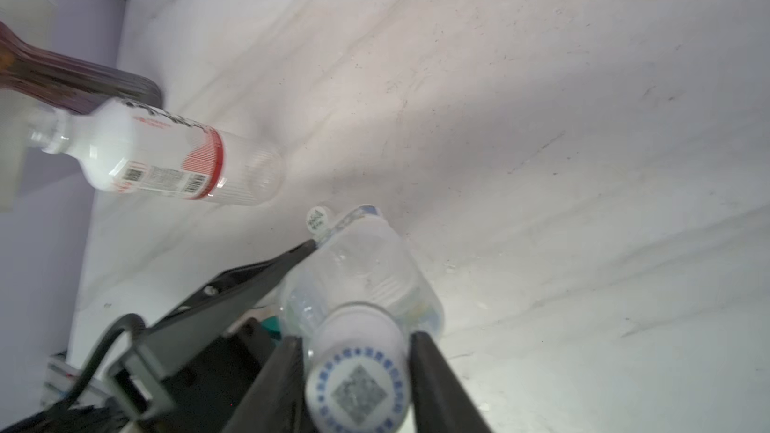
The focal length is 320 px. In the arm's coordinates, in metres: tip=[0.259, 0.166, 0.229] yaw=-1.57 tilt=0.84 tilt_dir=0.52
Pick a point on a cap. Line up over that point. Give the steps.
Cap: at (358, 383)
Where the gripper would land: (354, 351)
Gap right in the image ≈ 0.008 m
Gap up in the image ≈ -0.003 m
Image right, in the arm's axes = (cos(yaw), sin(yaw)) = (cos(-1.57), sin(-1.57)) = (0.001, -1.000)
Image up, in the arm's axes = (-sin(yaw), cos(yaw)) = (1.000, 0.001)
Move = gap right × image right + gap up × image up = 0.008 × (0.001, -1.000) + (-0.003) × (1.000, 0.001) = (-0.003, -0.008) m
Goal = tip + move = (0.259, 0.166) + (-0.003, -0.008) = (0.256, 0.158) m
Length of the move = √((-0.003)² + (-0.008)²) = 0.009 m
Lined up to begin with (within 0.02 m)? 0.009 < 0.02, so yes
